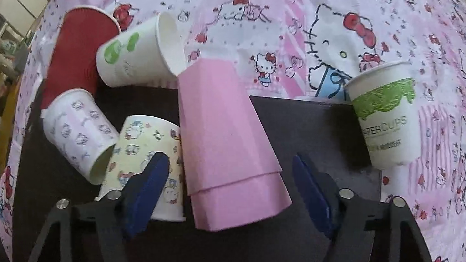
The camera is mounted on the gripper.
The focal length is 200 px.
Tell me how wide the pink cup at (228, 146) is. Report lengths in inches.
2 inches

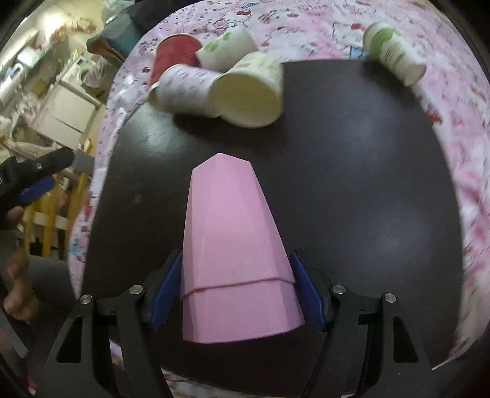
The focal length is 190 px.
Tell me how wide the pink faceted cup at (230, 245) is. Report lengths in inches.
2 inches

